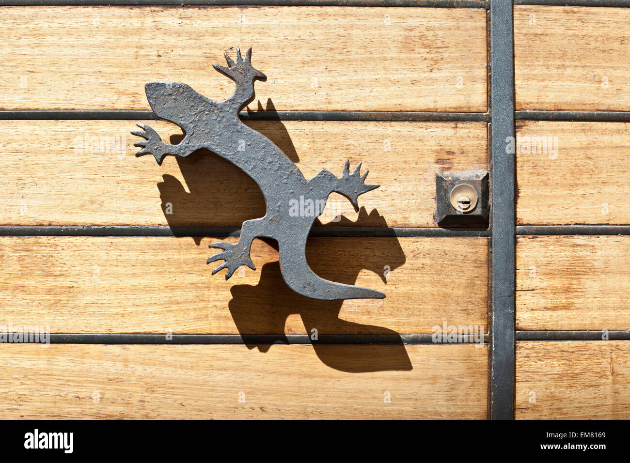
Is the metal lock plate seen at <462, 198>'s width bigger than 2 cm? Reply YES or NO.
YES
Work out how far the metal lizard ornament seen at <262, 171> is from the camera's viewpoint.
51.9 cm
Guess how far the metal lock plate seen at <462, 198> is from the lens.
54.9 cm
